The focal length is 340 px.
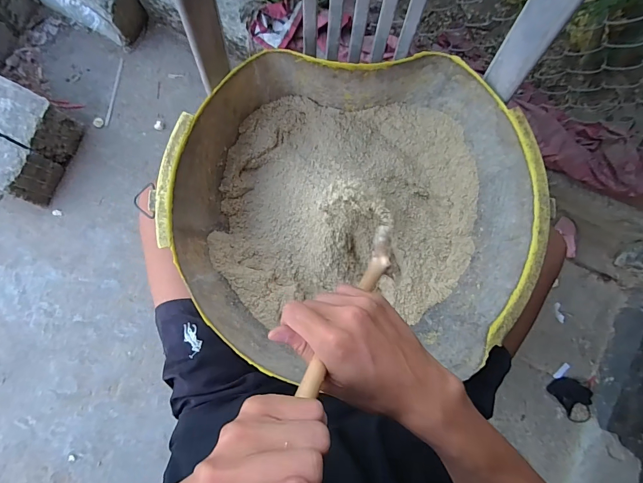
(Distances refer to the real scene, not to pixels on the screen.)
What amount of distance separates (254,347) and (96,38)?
1.118 metres

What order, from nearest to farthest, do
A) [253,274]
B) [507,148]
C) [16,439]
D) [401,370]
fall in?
[401,370]
[507,148]
[253,274]
[16,439]

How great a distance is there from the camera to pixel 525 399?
0.998 m

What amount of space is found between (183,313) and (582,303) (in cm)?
112.8

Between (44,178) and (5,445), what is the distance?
0.755m

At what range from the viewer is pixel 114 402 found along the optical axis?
3.190 feet

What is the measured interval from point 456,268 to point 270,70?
0.374m

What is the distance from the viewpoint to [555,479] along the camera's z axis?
0.966m

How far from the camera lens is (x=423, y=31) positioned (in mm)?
980

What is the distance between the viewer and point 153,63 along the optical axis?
1006 millimetres

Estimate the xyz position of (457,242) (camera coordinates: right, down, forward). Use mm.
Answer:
(202, 2, 502)

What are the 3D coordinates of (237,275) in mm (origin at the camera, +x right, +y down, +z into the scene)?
(-118, 48, 480)

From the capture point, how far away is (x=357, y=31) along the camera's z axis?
44.0 cm

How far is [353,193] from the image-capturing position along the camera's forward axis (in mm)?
410

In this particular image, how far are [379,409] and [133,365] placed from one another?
3.192 ft

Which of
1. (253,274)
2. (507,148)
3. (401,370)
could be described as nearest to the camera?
(401,370)

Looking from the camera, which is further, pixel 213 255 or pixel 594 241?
pixel 594 241

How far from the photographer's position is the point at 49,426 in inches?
37.72

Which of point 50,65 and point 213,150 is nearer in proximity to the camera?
point 213,150

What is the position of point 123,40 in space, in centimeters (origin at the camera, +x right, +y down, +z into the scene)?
(-58.1, -59.0, 99.2)

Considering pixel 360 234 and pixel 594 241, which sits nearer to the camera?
pixel 360 234

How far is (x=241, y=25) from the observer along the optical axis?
86.8 centimetres

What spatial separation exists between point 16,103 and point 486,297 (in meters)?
1.140
